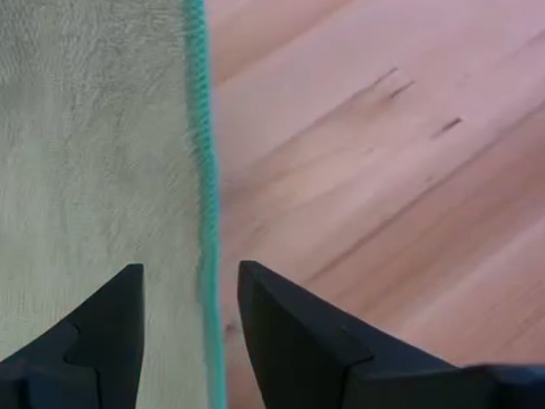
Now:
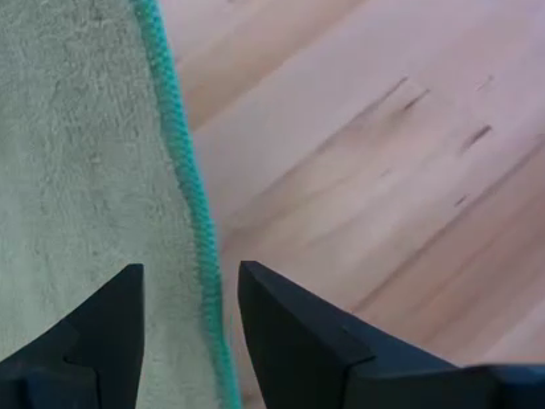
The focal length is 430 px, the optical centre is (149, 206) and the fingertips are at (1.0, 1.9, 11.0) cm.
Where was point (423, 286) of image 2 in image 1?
[387, 250]
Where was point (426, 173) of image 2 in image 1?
[403, 154]
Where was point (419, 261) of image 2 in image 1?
[388, 228]
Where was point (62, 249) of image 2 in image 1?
[79, 198]
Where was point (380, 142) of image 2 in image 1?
[366, 124]
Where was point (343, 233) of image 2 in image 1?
[326, 200]
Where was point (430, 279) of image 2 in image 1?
[393, 245]
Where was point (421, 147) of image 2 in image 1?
[401, 131]
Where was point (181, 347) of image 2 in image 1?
[179, 303]
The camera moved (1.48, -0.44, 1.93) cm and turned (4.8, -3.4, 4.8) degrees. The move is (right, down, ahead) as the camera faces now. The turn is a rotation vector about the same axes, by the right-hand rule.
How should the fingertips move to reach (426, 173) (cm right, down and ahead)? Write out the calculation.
Same point in image 1: (403, 154)
Lens distortion: small
With the camera's turn undone = (403, 154) rotated by (-4.8, 3.4, -4.8) degrees = (432, 166)
Parallax in y = 166 − 173 = -7 px, too small to triangulate
Estimated depth ≈ 16.0 cm
Right of the camera = (x − centre x) × depth / focal length = (426 − 149) × 16.0 / 430 = 10.3 cm
Down from the camera = (y − centre y) × depth / focal length = (173 − 206) × 16.0 / 430 = -1.2 cm
Offset = (right, down, depth) − fingertips = (10.3, -1.2, 16.0) − (1.0, 1.9, 11.0) = (9.3, -3.1, 5.0) cm
Between the fingers? no
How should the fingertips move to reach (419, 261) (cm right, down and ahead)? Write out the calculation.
Same point in image 1: (388, 228)
Lens distortion: small
With the camera's turn undone = (388, 228) rotated by (-4.8, 3.4, -4.8) degrees = (427, 244)
Parallax in y = 244 − 261 = -17 px
Pixels from centre = 244 − 206 = 38 px
Depth = (focal length × move down − pixels from centre × move ahead) / parallax = (430 × (-0.44) − 38 × 1.93) / (-17) = (-189.2 − 73.34) / (-17) = -262.54 / (-17) = 15.4 cm
Right of the camera = (x − centre x) × depth / focal length = (419 − 149) × 15.4 / 430 = 9.7 cm
Down from the camera = (y − centre y) × depth / focal length = (261 − 206) × 15.4 / 430 = 2.0 cm
Offset = (right, down, depth) − fingertips = (9.7, 2.0, 15.4) − (1.0, 1.9, 11.0) = (8.7, 0.1, 4.4) cm
Between the fingers? no
